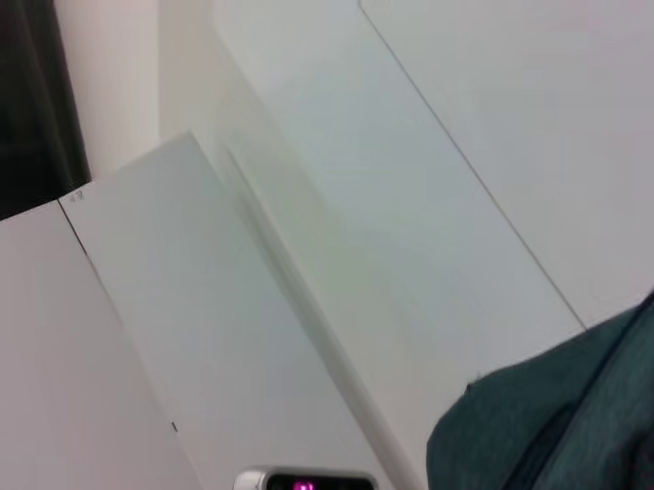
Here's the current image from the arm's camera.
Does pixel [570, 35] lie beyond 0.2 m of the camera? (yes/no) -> yes
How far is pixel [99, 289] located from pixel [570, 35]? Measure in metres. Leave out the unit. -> 1.2
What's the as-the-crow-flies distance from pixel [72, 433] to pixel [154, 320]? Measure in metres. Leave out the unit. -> 0.3
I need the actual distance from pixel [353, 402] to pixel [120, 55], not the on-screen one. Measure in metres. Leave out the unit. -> 1.3
